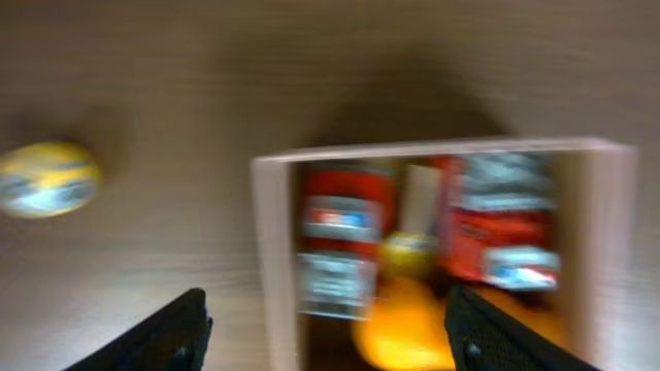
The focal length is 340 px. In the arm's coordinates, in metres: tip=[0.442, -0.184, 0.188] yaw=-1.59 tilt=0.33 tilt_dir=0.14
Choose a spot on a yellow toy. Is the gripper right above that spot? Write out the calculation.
Yellow toy: at (48, 170)
Going straight down, the gripper lands at: (339, 215)
Gap right in the picture ~ -0.220 m
Gap up in the picture ~ 0.023 m
Picture right, in the arm's axes = (cos(yaw), sin(yaw)) = (cos(-1.59), sin(-1.59)) = (-0.019, -1.000)
Picture up, in the arm's axes = (-sin(yaw), cos(yaw)) = (1.000, -0.019)
Move = gap right * picture right + gap up * picture up = -0.220 * (-0.019, -1.000) + 0.023 * (1.000, -0.019) = (0.027, 0.220) m
Goal = tip + move = (0.442, -0.184) + (0.027, 0.220) = (0.469, 0.036) m
Length of the move = sqrt(0.027**2 + 0.220**2) = 0.222 m
Lined up (within 0.02 m)? 0.222 >= 0.02, so no
